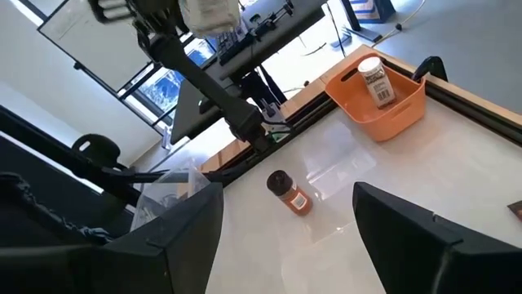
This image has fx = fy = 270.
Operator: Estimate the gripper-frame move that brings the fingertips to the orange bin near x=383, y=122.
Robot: right by 207 mm, down by 75 mm, forward by 378 mm
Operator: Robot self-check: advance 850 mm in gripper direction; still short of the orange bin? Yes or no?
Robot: no
